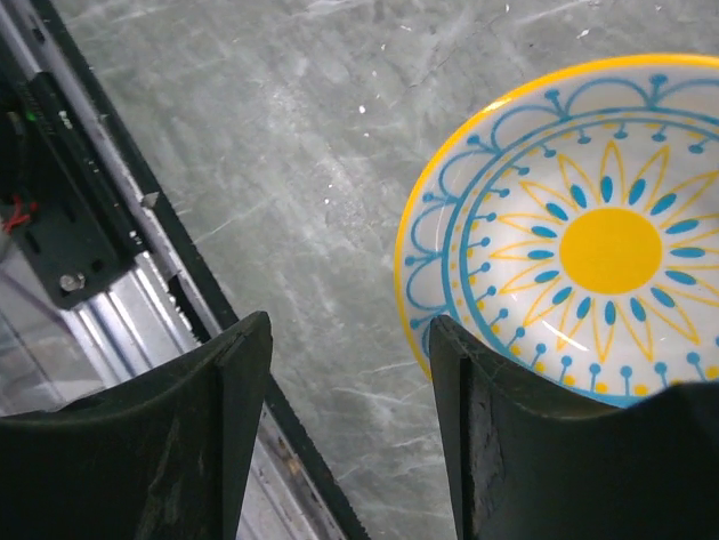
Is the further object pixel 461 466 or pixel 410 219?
pixel 410 219

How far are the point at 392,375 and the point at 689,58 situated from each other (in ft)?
0.560

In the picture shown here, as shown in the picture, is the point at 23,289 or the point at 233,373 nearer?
the point at 233,373

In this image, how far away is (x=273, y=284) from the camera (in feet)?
0.773

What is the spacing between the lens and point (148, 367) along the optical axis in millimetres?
281

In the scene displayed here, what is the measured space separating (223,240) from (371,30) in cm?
12.6

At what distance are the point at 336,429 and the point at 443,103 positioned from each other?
0.174m

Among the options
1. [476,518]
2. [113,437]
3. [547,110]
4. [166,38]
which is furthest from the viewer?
[166,38]

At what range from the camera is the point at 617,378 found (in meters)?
0.155

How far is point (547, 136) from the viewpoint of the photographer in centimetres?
13.3

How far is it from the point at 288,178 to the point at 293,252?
0.037 metres

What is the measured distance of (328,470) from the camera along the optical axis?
0.858ft

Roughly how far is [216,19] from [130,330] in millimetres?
185

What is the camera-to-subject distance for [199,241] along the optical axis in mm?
244

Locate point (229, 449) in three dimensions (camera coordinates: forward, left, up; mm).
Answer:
(103, 30, -41)

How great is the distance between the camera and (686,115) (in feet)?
0.374

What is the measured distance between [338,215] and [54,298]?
19.9 centimetres

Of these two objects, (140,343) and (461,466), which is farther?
(140,343)

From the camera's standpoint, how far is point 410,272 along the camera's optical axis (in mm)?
143

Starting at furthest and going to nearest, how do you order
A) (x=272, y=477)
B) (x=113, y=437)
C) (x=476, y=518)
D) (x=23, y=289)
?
(x=23, y=289)
(x=272, y=477)
(x=476, y=518)
(x=113, y=437)

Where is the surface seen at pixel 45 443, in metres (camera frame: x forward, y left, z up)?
(0.045, 0.031, -0.017)

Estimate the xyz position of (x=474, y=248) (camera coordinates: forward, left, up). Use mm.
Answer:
(161, -41, 8)

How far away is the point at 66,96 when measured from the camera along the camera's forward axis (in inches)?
10.04
